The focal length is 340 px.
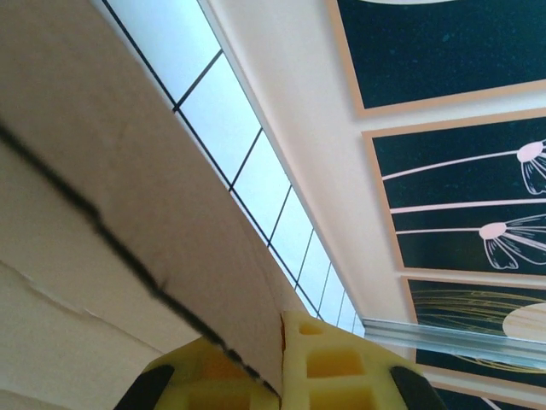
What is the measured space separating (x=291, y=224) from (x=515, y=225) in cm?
30.9

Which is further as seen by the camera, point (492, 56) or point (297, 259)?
point (297, 259)

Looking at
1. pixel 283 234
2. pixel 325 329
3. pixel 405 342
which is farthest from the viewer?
pixel 405 342

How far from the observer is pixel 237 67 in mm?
366

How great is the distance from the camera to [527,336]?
2.220ft

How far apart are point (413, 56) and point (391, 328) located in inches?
26.47

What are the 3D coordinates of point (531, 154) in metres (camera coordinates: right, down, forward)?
(0.290, -0.059, 0.373)

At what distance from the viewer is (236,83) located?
363 millimetres

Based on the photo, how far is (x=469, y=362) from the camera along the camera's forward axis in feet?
2.400

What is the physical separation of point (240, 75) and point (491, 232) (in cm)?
41.4

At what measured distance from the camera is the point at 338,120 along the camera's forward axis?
415 millimetres

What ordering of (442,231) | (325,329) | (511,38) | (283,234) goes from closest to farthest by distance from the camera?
(325,329) < (511,38) < (283,234) < (442,231)

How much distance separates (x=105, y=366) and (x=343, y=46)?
347 millimetres

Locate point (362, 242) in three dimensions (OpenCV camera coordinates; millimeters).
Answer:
(161, 62, 597)

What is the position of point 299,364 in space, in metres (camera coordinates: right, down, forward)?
(0.005, 0.031, 0.066)

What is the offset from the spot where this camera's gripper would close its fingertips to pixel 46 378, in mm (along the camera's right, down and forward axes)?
(-125, 60, 90)

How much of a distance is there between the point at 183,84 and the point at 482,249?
493 millimetres

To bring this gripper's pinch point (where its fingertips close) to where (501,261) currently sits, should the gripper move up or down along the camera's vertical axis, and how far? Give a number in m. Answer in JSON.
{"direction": "down", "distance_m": 0.052}

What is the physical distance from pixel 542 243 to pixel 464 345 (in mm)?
375

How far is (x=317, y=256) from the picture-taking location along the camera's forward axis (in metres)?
0.549

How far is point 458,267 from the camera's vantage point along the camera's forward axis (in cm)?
57.2

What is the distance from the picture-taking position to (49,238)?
0.637ft

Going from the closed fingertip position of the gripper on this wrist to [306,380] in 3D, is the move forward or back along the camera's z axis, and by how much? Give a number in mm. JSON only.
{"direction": "back", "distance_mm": 34}

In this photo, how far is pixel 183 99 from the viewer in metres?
0.295

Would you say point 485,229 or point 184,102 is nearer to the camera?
point 184,102

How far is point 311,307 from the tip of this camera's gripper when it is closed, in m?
0.452

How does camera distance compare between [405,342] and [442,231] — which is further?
[405,342]
